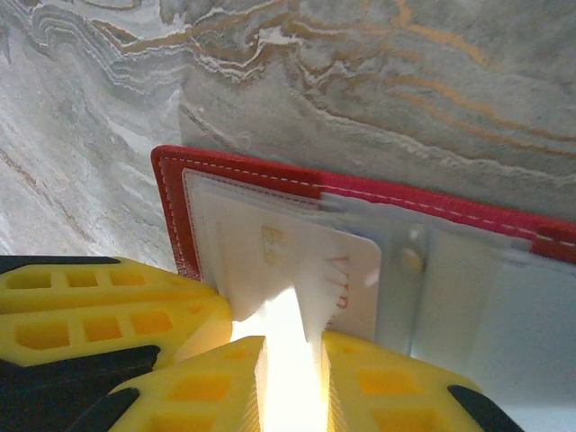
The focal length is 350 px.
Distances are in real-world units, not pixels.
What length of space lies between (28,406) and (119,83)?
96 millimetres

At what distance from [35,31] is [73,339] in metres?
0.123

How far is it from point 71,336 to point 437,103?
0.091m

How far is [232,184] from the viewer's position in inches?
3.73

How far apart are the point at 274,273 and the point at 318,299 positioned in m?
0.014

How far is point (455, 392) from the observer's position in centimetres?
6.1

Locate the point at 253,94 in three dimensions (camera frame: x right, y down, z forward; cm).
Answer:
(-0.9, -3.0, 8.7)

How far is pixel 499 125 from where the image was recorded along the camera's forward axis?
6.0cm

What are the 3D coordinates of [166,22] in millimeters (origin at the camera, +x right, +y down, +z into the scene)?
(-33, -52, 94)

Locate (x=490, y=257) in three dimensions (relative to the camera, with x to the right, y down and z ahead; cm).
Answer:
(3.7, 0.8, 6.4)

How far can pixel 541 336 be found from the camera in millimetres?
64

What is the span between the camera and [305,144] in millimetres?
84

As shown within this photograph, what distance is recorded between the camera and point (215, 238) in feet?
0.347

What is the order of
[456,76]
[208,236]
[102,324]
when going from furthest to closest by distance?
[208,236] → [102,324] → [456,76]

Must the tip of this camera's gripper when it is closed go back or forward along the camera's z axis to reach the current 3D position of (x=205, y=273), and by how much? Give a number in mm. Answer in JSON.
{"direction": "forward", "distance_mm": 23}

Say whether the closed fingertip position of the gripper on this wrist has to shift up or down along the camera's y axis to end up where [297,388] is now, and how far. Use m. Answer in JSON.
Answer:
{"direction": "down", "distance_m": 0.018}

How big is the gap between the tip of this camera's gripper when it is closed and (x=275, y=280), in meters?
0.019

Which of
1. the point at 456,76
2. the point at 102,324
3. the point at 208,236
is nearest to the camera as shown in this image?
the point at 456,76

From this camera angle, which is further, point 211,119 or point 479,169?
point 211,119

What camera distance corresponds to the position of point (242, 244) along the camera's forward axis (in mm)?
99

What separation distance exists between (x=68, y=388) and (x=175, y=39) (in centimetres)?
8.6

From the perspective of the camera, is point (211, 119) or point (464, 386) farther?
point (211, 119)

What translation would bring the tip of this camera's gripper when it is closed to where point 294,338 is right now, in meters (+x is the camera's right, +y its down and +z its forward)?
(0.001, 0.000, 0.007)

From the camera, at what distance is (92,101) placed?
0.130 meters

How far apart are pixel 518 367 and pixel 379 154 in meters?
0.051

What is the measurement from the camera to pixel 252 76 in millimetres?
85
